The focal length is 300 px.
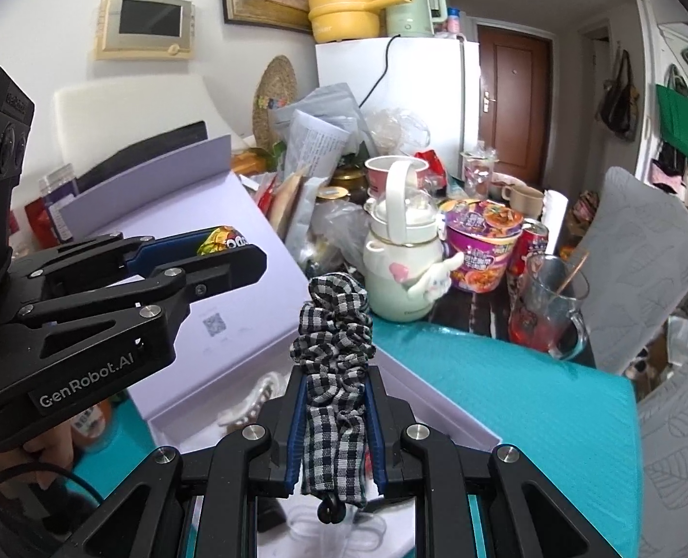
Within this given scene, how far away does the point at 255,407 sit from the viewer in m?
0.250

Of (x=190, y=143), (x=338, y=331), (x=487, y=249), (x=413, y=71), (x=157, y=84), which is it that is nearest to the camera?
(x=338, y=331)

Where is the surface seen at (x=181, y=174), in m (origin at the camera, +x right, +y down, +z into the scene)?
(-0.191, -0.127, 0.303)

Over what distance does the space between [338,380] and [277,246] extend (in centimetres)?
24.7

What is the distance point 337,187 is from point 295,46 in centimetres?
69.0

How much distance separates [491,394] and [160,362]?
30.3 cm

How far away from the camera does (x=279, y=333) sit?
289 millimetres

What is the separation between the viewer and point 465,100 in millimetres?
723

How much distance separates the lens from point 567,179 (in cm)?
233.7

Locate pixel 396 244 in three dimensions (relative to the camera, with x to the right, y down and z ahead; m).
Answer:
(0.057, -0.037, 0.319)

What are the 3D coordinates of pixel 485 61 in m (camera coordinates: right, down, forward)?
(1.641, -2.545, 2.507)

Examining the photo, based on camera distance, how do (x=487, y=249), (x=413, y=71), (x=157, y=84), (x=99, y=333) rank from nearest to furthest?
1. (x=99, y=333)
2. (x=487, y=249)
3. (x=157, y=84)
4. (x=413, y=71)

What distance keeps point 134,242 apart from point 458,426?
0.870 feet

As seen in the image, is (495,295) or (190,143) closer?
(190,143)

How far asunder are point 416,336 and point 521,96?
373.9 centimetres

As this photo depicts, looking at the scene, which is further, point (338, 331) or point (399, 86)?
point (399, 86)

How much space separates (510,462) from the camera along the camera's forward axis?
0.184 ft

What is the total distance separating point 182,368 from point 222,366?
40mm

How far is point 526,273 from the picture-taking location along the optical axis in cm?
29.1

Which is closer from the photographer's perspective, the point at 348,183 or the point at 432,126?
the point at 348,183

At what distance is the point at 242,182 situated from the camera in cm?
42.5

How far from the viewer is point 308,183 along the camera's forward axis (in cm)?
40.4

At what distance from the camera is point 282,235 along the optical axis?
0.414m
